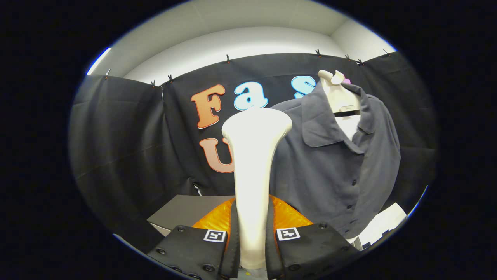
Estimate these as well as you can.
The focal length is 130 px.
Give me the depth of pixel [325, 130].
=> About 9.4 inches
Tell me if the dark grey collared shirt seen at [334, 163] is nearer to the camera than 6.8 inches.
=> No
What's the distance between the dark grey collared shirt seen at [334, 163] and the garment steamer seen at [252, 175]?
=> About 8.7 inches
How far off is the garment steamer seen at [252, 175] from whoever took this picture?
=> About 4.7 inches
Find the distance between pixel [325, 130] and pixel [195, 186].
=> About 50.0 inches
